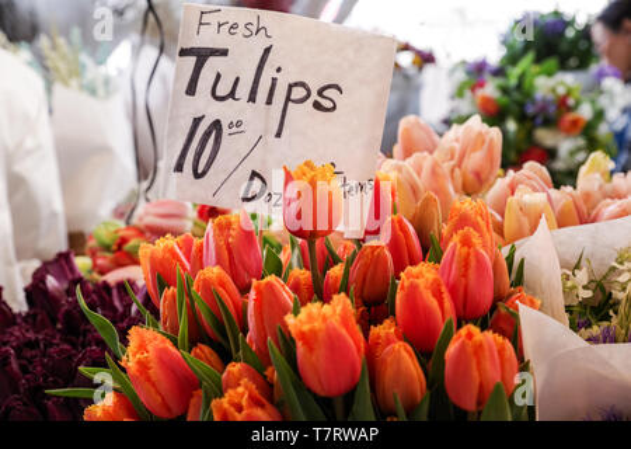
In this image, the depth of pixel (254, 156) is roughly 0.90 metres.
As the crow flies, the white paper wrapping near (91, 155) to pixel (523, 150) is 1.21 metres.
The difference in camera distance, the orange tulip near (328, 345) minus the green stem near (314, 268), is -0.15 metres.
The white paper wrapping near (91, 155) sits 1.88 metres from the camera.
